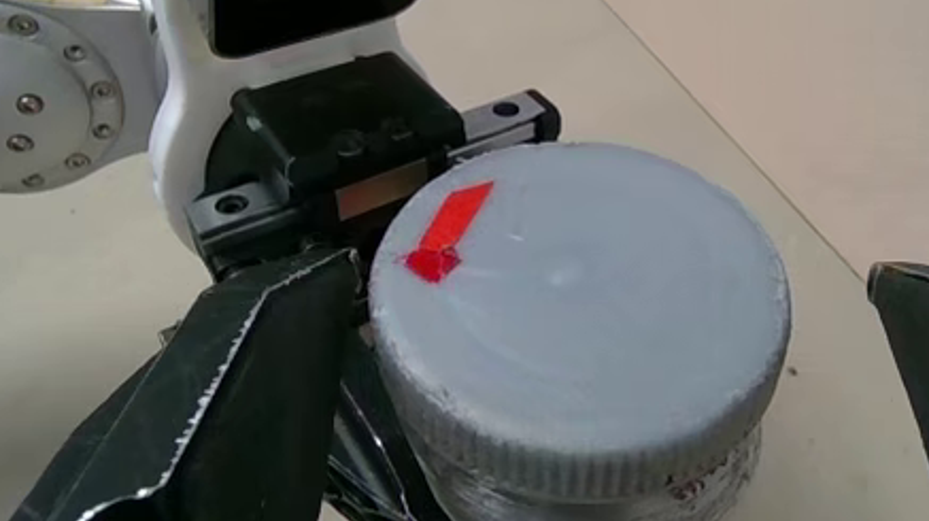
Tell me how wide the grey ribbed lid is. Round it. Tell me briefly.
Answer:
In reality, the grey ribbed lid is 2 inches wide.
How far is the red strip from me, looking through this camera? Round it. Answer in a sentence.
Answer:
The z-distance from the camera to the red strip is 4 inches.
Please compute the straight-line distance between the red strip at (436, 256) and the grey ribbed lid at (596, 356). Round it. Answer in a sentence.
Answer:
The distance of the red strip at (436, 256) from the grey ribbed lid at (596, 356) is about 1 inch.
